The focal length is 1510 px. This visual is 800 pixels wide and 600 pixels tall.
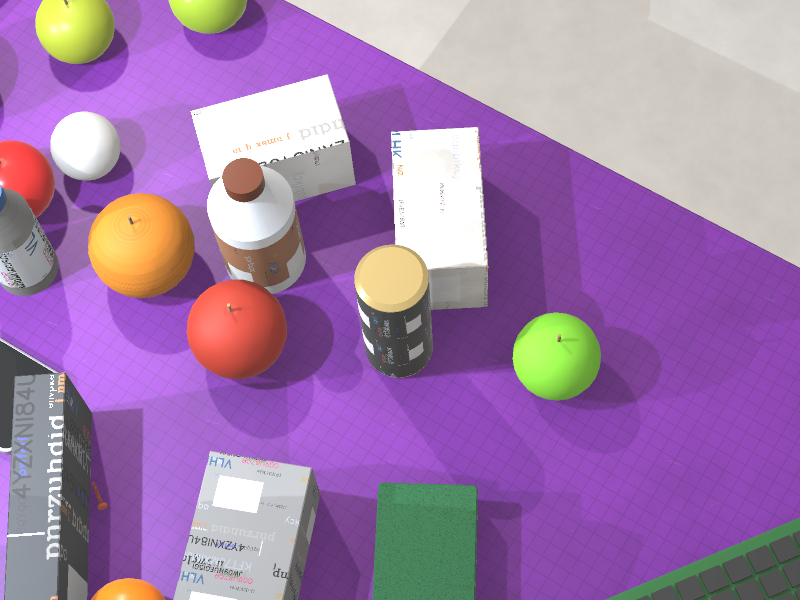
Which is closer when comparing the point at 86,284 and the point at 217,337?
the point at 217,337

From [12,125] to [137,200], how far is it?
0.187 meters

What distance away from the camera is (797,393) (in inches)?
45.79

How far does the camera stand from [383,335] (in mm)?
1105

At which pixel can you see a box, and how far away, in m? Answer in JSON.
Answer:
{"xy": [443, 211], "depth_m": 1.156}

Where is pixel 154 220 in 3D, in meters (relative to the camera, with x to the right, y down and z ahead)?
(-0.189, -0.061, 1.165)

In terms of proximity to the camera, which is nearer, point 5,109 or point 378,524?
point 378,524

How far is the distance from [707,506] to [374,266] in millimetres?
310

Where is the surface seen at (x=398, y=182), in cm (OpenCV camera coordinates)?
(-0.1, -9.1, 116.8)

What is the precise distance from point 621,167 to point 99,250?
3.389 ft

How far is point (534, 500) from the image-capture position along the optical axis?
1.137 meters

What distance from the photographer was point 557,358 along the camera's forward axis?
1119mm

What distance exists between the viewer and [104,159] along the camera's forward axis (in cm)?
123.2

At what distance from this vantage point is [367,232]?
48.68 inches

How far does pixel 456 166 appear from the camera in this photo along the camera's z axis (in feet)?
3.844

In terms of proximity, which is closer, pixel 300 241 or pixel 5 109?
pixel 300 241

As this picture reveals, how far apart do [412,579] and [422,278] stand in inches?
8.46

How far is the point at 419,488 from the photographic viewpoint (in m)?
1.106

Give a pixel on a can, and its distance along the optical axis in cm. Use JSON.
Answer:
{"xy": [395, 310], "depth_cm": 106.3}
